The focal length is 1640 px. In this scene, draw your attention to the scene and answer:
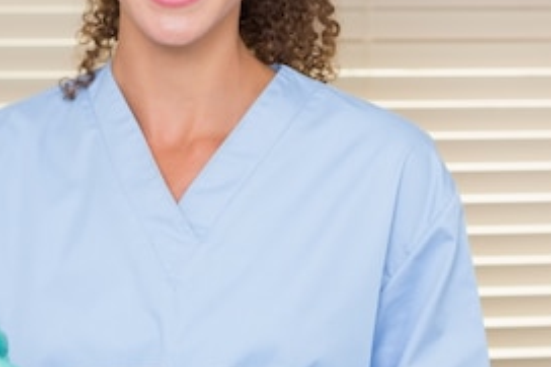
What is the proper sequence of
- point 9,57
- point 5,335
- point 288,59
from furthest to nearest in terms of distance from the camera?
point 9,57 > point 288,59 > point 5,335

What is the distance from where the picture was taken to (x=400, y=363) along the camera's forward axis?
135 centimetres

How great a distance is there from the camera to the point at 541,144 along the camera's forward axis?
2175 mm

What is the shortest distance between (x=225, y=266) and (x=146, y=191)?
0.10 m

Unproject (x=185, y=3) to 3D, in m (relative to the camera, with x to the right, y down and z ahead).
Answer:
(-0.07, -0.14, 1.28)

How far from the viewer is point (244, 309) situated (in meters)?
1.32

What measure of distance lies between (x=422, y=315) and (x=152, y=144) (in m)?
0.27

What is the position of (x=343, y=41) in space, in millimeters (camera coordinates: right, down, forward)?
(88, -183, 2118)

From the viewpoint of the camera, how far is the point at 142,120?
4.66 ft

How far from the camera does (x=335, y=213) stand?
4.46 feet

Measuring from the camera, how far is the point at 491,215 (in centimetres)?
217

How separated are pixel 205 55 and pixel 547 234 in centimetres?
93

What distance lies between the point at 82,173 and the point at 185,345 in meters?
0.18

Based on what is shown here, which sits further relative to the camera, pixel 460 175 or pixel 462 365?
pixel 460 175

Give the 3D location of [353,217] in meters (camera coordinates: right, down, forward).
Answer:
(0.06, 0.03, 1.36)

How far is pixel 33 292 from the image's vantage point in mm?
1344

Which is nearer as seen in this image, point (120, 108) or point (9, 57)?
point (120, 108)

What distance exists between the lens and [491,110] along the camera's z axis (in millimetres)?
2159

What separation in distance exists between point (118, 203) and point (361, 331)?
0.23 m

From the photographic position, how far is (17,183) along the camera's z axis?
1387 mm

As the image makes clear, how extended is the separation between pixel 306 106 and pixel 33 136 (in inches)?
9.3

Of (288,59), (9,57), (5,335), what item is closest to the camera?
(5,335)

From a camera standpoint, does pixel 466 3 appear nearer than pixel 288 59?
No
